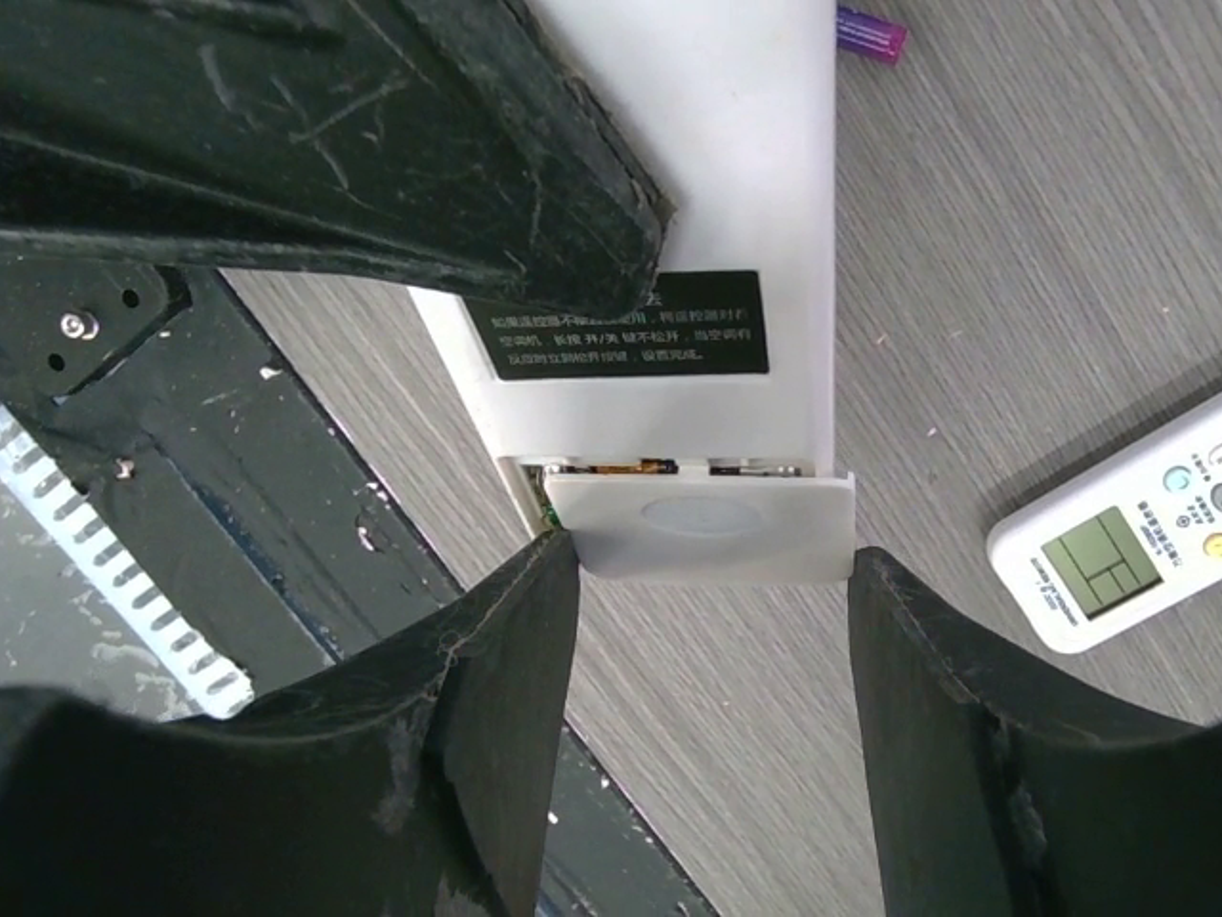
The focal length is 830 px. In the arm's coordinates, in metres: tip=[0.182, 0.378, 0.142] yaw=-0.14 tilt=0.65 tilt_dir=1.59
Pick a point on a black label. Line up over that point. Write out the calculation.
Black label: at (694, 335)
Where the gripper would land: (713, 554)
Gap right in the picture ~ 0.003 m
Gap up in the picture ~ 0.043 m
Picture right, in the arm's axes = (cos(yaw), sin(yaw)) = (cos(-0.14), sin(-0.14)) = (0.990, -0.140)
Picture up, in the arm's axes = (-sin(yaw), cos(yaw)) = (0.140, 0.990)
Move = gap right * picture right + gap up * picture up = 0.003 * (0.990, -0.140) + 0.043 * (0.140, 0.990) = (0.009, 0.042) m
Target = tip + move = (0.182, 0.378) + (0.009, 0.042) = (0.191, 0.420) m
Distance to move = sqrt(0.009**2 + 0.042**2) = 0.043 m
Lined up before moving (within 0.02 m)? 0.043 >= 0.02, so no
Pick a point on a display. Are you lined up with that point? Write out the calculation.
Display: at (1104, 568)
Where the gripper would land: (713, 554)
Gap right in the picture ~ 0.106 m
Gap up in the picture ~ -0.042 m
Picture right, in the arm's axes = (cos(yaw), sin(yaw)) = (cos(-0.14), sin(-0.14)) = (0.990, -0.140)
Picture up, in the arm's axes = (-sin(yaw), cos(yaw)) = (0.140, 0.990)
Move = gap right * picture right + gap up * picture up = 0.106 * (0.990, -0.140) + (-0.042) * (0.140, 0.990) = (0.099, -0.056) m
Target = tip + move = (0.182, 0.378) + (0.099, -0.056) = (0.281, 0.322) m
Distance to move = sqrt(0.099**2 + (-0.056)**2) = 0.114 m
Lined up (within 0.02 m)? 0.114 >= 0.02, so no
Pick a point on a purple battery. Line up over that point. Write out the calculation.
Purple battery: at (863, 39)
Where the gripper would land: (713, 554)
Gap right in the picture ~ 0.027 m
Gap up in the picture ~ 0.111 m
Picture right, in the arm's axes = (cos(yaw), sin(yaw)) = (cos(-0.14), sin(-0.14)) = (0.990, -0.140)
Picture up, in the arm's axes = (-sin(yaw), cos(yaw)) = (0.140, 0.990)
Move = gap right * picture right + gap up * picture up = 0.027 * (0.990, -0.140) + 0.111 * (0.140, 0.990) = (0.042, 0.106) m
Target = tip + move = (0.182, 0.378) + (0.042, 0.106) = (0.224, 0.484) m
Distance to move = sqrt(0.042**2 + 0.106**2) = 0.114 m
Lined up before moving (within 0.02 m)? 0.114 >= 0.02, so no
